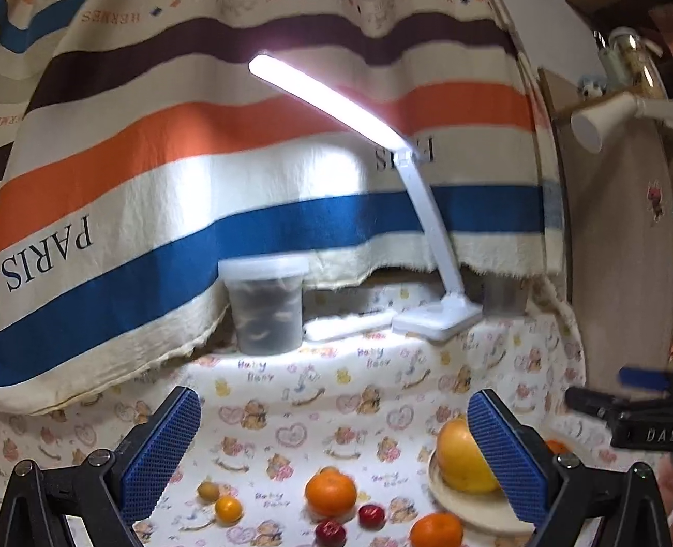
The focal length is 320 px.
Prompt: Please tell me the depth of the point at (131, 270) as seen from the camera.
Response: Around 0.259m.

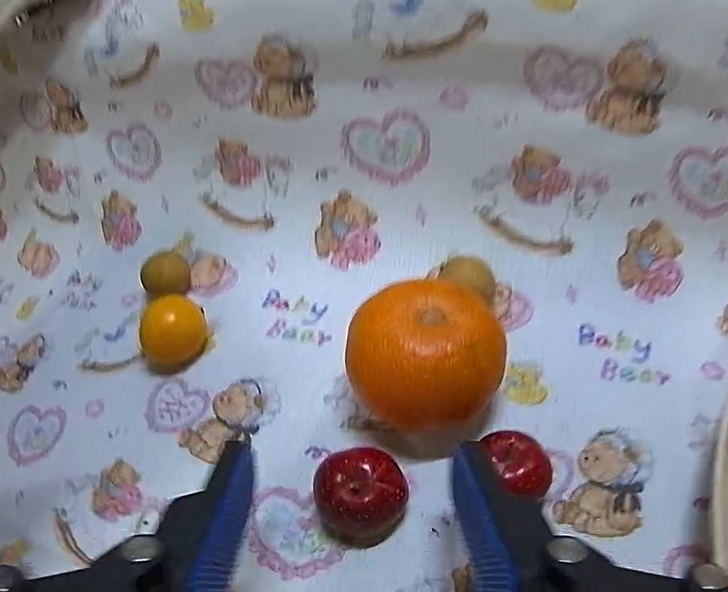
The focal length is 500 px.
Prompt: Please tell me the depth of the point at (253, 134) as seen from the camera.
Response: Around 0.205m.

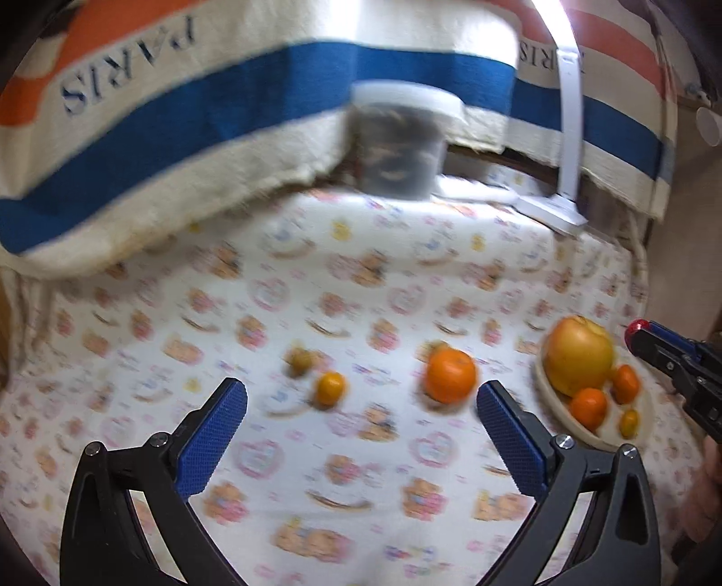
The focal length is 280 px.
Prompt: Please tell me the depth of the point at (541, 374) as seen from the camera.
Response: Around 0.224m.

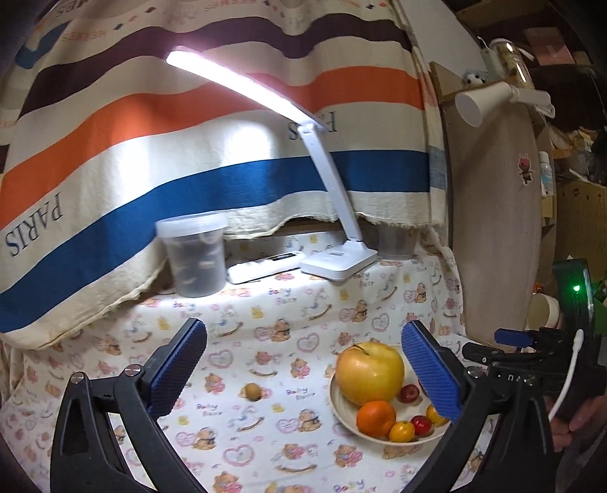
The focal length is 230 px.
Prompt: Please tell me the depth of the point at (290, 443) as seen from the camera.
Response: Around 0.203m.

